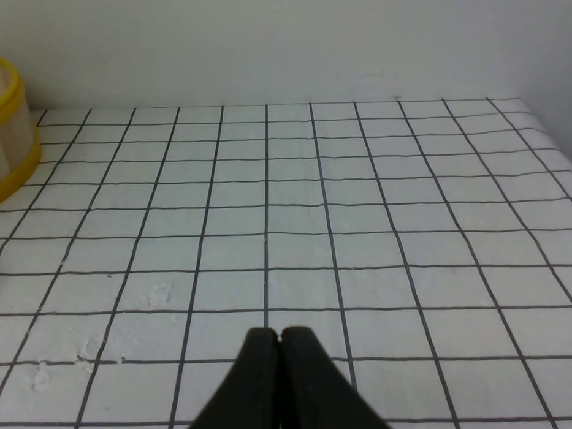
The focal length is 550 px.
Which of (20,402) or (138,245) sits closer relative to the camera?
(20,402)

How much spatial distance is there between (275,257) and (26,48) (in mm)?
390

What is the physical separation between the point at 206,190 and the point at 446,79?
314 millimetres

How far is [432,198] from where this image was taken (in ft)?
1.514

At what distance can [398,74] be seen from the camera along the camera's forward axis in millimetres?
621

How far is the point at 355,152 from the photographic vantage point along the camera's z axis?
0.530 meters

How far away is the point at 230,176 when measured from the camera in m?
0.494

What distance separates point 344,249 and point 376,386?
123 mm

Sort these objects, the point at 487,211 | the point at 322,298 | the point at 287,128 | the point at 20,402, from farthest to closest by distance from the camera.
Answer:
the point at 287,128 → the point at 487,211 → the point at 322,298 → the point at 20,402

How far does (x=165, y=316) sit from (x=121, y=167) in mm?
216

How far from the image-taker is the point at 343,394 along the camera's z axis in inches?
3.38

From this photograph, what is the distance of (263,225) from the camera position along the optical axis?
0.428 meters

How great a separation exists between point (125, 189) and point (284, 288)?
0.193 metres

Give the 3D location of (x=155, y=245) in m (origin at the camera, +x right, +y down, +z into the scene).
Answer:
(-0.096, 0.023, 0.406)

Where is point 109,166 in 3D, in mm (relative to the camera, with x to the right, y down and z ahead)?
(-164, -45, 513)

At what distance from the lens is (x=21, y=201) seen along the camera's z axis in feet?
1.514

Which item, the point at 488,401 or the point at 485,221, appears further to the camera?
the point at 485,221

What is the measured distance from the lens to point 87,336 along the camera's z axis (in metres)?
0.328

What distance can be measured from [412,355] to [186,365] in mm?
128

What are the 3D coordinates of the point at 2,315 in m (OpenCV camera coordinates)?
(-0.178, 0.064, 0.343)

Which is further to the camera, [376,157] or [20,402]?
[376,157]

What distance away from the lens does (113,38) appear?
22.97 inches

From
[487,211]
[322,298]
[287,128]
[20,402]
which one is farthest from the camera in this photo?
[287,128]
